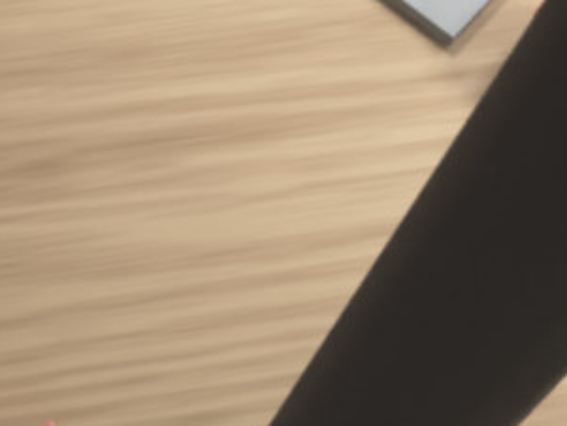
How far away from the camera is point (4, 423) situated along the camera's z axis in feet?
3.607

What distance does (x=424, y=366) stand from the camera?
2.047 ft

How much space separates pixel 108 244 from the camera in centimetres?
114.9

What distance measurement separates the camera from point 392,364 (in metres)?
0.637

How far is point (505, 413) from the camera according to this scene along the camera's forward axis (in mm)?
643

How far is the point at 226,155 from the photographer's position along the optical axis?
117.9 cm
